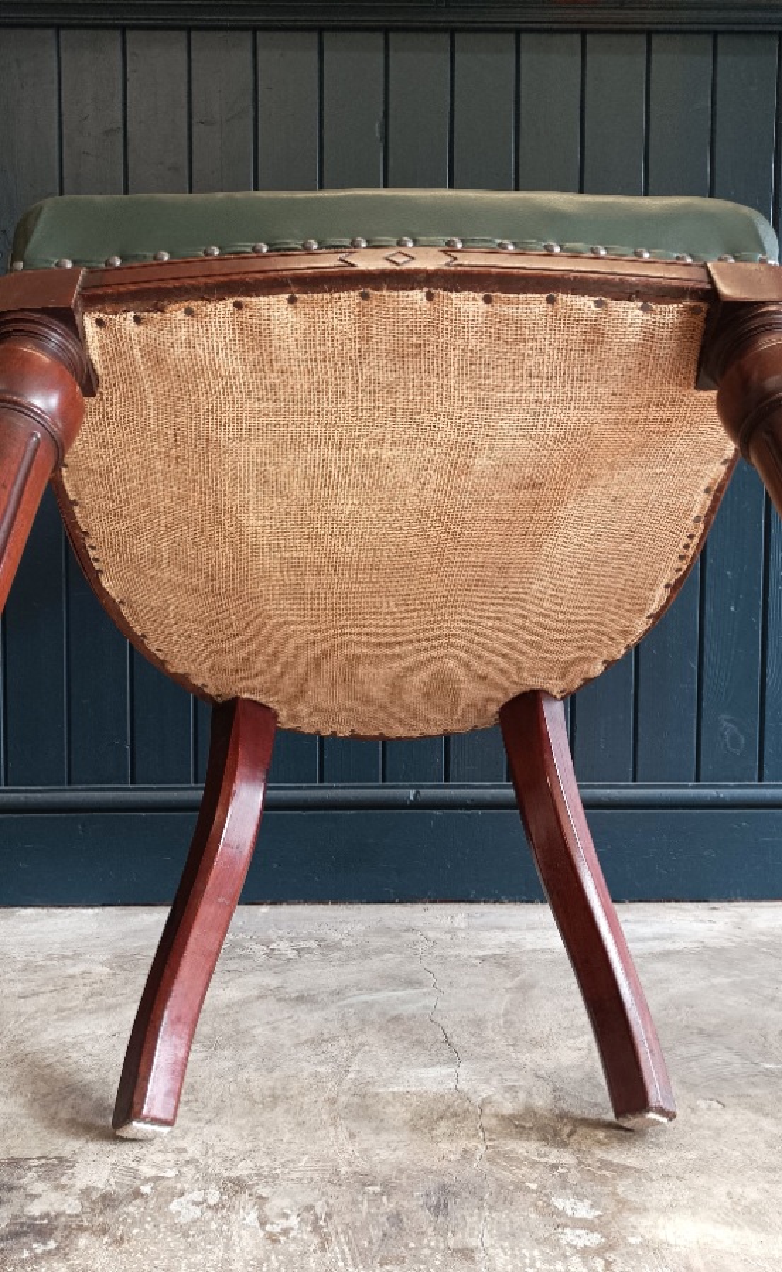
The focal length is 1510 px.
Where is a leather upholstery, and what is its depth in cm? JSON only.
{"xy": [379, 224], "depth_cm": 93.5}
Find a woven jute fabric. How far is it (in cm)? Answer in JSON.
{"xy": [392, 493], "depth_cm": 106.9}
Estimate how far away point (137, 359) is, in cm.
97.2
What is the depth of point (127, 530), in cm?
112.2
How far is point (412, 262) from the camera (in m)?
0.93
